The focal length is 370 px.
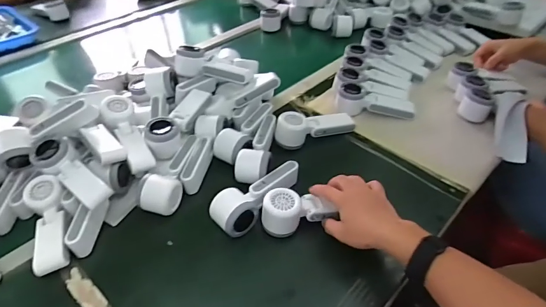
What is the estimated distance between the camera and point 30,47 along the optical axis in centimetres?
108.9

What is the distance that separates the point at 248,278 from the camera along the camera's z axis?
517 mm

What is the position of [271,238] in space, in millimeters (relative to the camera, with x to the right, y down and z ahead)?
(-2, 127, 561)

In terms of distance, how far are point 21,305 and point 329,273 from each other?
405 mm

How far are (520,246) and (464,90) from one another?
1.409 feet

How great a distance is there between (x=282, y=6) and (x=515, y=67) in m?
0.675

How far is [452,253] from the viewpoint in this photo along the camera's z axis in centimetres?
42.7

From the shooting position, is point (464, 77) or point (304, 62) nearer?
point (464, 77)

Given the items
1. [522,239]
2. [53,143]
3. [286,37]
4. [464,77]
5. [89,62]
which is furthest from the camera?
[89,62]

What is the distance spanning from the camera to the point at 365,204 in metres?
0.528

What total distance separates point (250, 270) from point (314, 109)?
40.8cm

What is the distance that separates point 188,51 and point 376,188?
474 millimetres

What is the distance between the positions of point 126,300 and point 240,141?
0.303 m

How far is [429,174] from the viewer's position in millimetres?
686

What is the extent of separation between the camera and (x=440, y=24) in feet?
3.349

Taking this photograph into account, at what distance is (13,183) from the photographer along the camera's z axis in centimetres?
60.0

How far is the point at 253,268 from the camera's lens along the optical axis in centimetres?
52.7

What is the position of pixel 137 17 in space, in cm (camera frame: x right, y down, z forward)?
(-44.3, -44.5, 122.6)

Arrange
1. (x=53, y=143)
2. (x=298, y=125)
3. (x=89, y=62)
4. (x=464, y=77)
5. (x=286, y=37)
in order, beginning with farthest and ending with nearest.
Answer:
(x=89, y=62) > (x=286, y=37) > (x=464, y=77) > (x=298, y=125) > (x=53, y=143)

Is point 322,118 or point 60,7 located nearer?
point 322,118

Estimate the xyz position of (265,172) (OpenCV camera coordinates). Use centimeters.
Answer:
(-1.3, 3.2, 61.3)

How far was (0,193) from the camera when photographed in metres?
0.588

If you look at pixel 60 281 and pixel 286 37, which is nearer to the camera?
pixel 60 281
